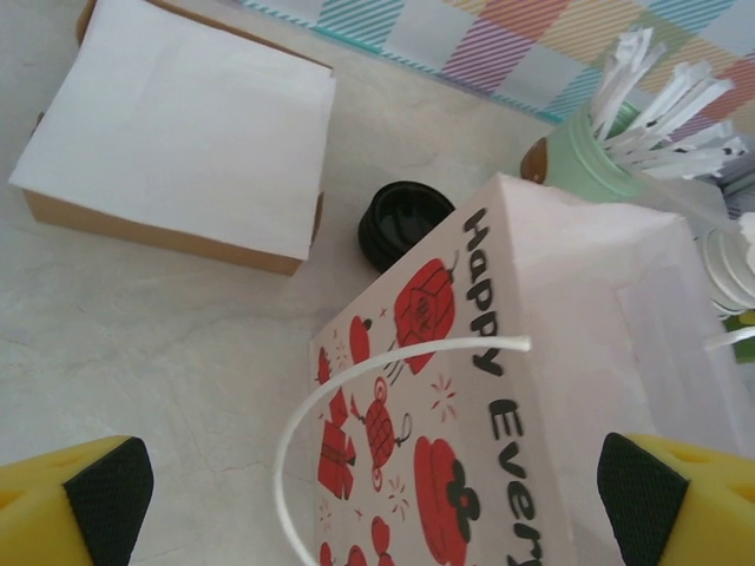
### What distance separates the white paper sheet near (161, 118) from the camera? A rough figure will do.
I'd say 36 centimetres.

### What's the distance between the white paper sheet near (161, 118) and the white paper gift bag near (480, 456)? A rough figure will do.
I'd say 34 centimetres.

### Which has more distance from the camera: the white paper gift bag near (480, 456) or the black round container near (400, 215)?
The black round container is further.

